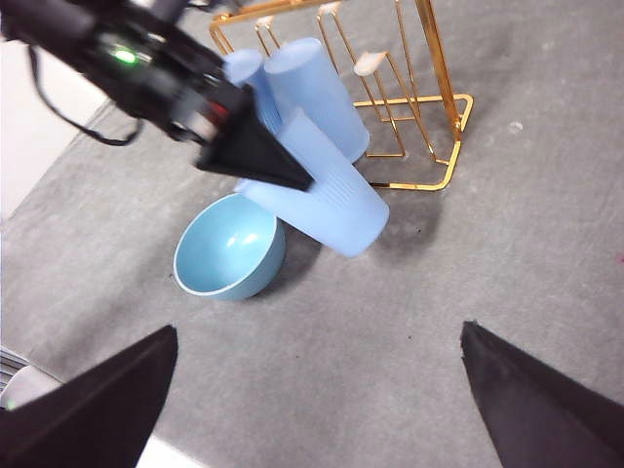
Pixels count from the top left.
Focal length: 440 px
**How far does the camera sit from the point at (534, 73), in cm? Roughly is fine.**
I'd say 46 cm.

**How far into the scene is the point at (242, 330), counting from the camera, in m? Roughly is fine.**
Around 0.44 m.

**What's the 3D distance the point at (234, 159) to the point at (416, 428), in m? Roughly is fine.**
Looks like 0.23 m.

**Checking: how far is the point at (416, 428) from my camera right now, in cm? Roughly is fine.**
I'd say 32 cm.

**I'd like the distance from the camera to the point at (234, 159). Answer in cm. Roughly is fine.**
It's 27 cm away.

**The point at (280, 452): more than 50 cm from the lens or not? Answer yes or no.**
no

